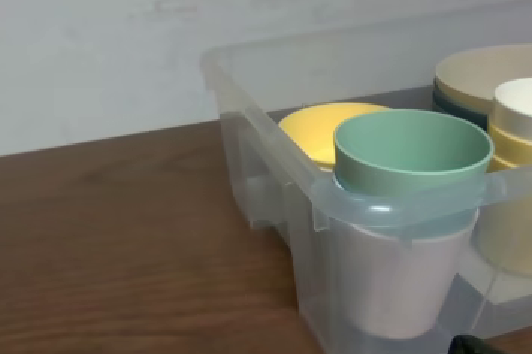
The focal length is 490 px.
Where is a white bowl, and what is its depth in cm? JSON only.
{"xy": [474, 70], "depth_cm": 43.8}
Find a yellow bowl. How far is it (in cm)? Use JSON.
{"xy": [311, 123], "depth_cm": 43.0}
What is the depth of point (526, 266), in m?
0.260
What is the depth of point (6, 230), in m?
0.454
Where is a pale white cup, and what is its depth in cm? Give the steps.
Pixel: (395, 272)
Edge pixels: (334, 281), (457, 274)
Size in pixels = √((457 − 334)² + (281 − 274)²) = 123 px
Actual size ≈ 6.2 cm
Distance = focal length × actual size / size in pixels = 490 × 6.2 / 123 = 24.7 cm
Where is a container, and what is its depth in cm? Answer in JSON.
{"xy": [362, 63], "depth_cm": 44.7}
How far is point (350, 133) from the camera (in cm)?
27.3
